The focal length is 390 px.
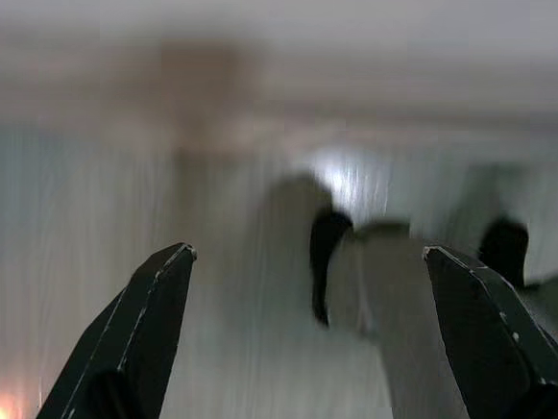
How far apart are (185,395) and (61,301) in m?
0.267

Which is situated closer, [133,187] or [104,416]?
[104,416]

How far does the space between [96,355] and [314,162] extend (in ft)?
1.867

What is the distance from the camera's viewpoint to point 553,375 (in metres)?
0.065

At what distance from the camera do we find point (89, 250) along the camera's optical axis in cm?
65.6

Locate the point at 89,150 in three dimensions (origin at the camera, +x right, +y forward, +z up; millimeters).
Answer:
(-297, 620, 93)

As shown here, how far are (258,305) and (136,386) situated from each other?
603mm

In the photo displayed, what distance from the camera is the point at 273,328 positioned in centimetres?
66.5

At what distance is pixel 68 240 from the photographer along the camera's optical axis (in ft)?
2.137

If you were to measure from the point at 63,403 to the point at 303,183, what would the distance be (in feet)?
1.880

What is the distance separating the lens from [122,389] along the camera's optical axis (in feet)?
0.227

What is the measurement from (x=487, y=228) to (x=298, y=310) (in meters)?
0.343

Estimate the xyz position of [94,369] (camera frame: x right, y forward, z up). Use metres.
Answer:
(-0.031, 0.066, -0.027)

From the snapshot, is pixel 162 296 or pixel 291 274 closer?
pixel 162 296

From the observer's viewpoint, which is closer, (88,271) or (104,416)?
(104,416)

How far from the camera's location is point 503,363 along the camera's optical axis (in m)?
0.074

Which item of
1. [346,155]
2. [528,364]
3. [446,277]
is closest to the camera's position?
[528,364]

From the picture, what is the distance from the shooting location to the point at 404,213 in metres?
0.636

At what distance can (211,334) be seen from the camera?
67.1cm

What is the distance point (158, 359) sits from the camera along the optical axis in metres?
0.083

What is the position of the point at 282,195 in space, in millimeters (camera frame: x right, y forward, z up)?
(6, 631, 23)

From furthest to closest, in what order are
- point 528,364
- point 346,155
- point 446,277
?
point 346,155 → point 446,277 → point 528,364
